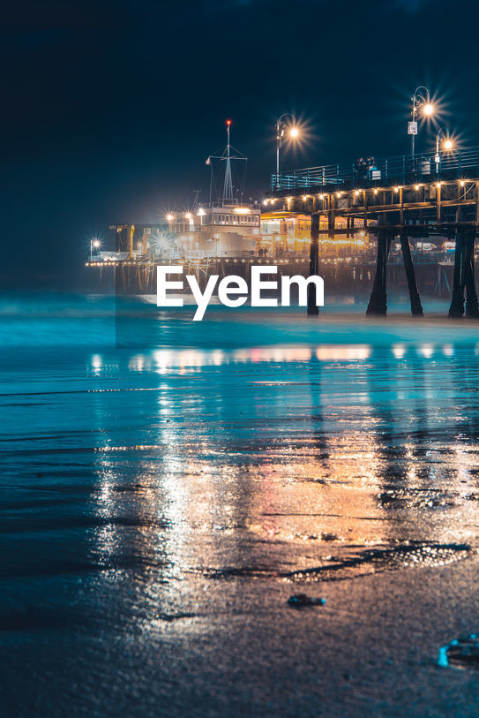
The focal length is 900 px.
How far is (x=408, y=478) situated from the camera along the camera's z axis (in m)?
9.42

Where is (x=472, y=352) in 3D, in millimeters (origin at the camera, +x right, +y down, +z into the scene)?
(7401, -210, 28656)

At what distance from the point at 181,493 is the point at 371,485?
6.27ft

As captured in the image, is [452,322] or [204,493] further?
[452,322]

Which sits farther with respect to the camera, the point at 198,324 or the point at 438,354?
the point at 198,324

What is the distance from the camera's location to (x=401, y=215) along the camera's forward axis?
54.2 metres

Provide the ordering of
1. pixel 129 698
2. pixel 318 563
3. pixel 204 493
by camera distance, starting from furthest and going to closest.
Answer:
pixel 204 493, pixel 318 563, pixel 129 698

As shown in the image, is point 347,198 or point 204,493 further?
point 347,198

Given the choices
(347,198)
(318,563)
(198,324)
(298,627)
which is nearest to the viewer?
(298,627)

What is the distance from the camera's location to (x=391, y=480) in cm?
927

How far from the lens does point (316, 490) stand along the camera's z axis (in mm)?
8766

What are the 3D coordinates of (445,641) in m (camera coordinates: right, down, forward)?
(1.08, 1.47, 4.85)

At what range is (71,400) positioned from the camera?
16.4 m

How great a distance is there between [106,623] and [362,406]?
11.1m

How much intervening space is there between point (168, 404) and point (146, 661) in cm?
1149

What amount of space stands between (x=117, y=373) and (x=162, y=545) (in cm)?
1564

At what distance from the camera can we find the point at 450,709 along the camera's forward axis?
4083 millimetres

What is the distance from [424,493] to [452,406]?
24.0ft

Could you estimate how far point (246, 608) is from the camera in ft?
17.5

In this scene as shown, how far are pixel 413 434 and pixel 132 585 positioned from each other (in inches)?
294

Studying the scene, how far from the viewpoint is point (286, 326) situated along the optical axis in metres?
47.5

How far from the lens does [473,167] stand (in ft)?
160

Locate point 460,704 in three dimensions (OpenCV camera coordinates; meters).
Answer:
(0.98, 1.53, 4.13)
